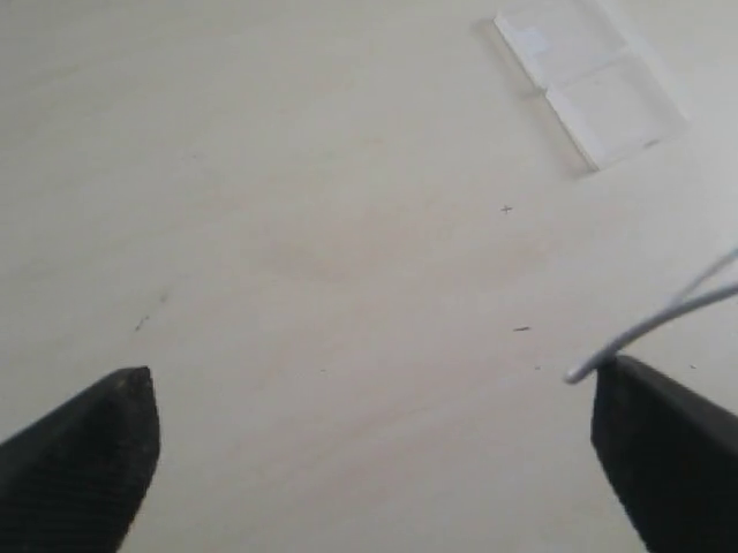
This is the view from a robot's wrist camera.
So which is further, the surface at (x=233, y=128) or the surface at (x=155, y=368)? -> The surface at (x=233, y=128).
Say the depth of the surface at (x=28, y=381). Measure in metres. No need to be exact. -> Approximately 0.44 metres.
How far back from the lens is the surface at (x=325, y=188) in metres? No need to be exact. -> Approximately 0.50 metres.
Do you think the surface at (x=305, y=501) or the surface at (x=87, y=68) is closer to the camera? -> The surface at (x=305, y=501).
